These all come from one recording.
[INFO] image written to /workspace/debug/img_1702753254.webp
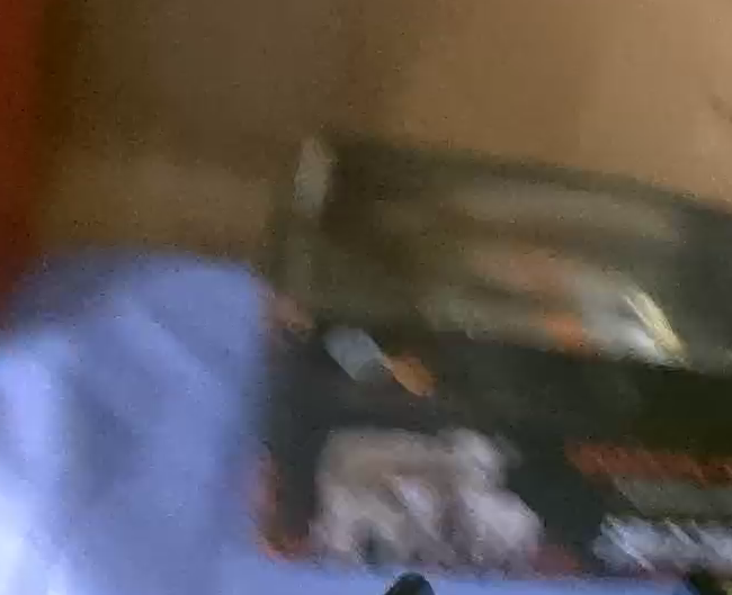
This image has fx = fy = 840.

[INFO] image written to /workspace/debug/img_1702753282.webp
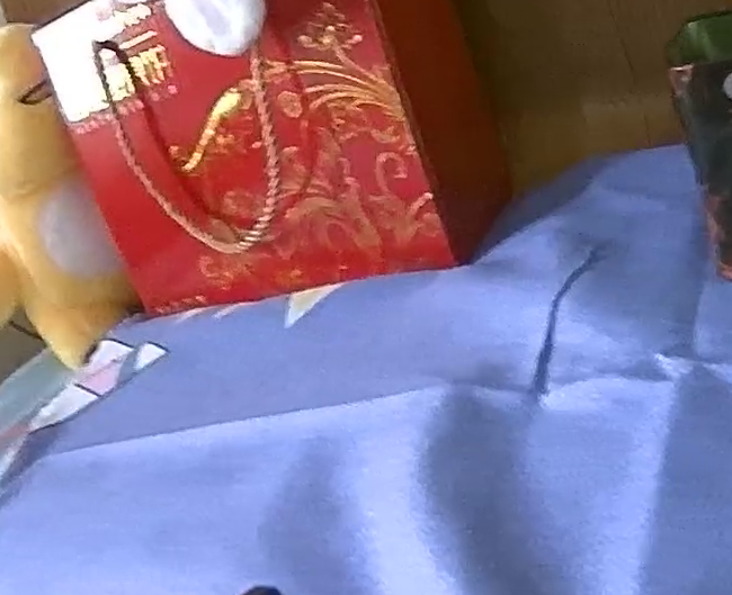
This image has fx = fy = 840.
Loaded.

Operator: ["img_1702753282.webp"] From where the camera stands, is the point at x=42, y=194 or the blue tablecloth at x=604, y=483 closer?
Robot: The blue tablecloth at x=604, y=483.
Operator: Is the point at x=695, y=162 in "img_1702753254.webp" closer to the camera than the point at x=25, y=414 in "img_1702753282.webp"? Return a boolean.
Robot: True
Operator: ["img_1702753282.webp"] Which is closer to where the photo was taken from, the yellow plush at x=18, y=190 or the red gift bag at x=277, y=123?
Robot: The red gift bag.
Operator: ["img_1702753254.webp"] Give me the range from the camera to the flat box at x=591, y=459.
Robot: About 0.214 m.
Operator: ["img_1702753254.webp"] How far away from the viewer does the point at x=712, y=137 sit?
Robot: About 0.375 m.
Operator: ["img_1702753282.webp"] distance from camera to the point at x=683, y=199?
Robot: About 0.364 m.
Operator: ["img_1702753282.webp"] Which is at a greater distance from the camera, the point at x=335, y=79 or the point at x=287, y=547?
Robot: The point at x=335, y=79.
